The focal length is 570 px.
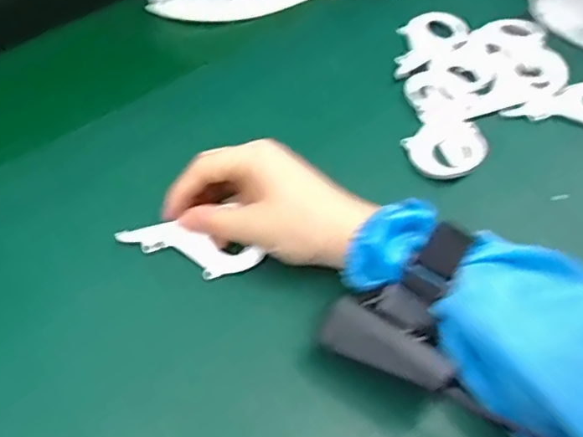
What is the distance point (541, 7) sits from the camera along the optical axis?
1.785 ft

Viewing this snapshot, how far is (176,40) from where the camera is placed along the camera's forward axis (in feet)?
1.833

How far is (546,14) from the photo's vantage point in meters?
0.545

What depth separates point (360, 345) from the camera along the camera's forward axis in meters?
0.311

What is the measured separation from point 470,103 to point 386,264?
0.707ft

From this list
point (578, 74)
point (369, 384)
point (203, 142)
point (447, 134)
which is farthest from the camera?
point (203, 142)

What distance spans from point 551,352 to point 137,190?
42.8cm

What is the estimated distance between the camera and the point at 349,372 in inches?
13.73

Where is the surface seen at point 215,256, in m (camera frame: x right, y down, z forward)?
(-0.051, 0.025, 0.369)

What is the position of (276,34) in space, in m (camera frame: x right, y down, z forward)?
(-0.019, -0.193, 0.593)

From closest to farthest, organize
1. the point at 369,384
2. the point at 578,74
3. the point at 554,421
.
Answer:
1. the point at 554,421
2. the point at 369,384
3. the point at 578,74

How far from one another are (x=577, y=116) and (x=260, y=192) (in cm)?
27.8

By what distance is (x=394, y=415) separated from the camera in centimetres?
34.3

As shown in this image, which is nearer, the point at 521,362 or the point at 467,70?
the point at 521,362

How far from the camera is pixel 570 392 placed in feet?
0.973

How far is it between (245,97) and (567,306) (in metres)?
0.399

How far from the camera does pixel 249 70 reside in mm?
599

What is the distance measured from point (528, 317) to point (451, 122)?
7.53 inches

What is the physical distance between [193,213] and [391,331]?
0.453ft

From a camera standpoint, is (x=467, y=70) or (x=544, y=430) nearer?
(x=544, y=430)

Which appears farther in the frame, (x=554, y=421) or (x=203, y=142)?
(x=203, y=142)

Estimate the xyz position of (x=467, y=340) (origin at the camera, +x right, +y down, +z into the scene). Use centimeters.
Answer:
(8.9, 6.3, 31.7)

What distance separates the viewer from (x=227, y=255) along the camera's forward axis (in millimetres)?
370
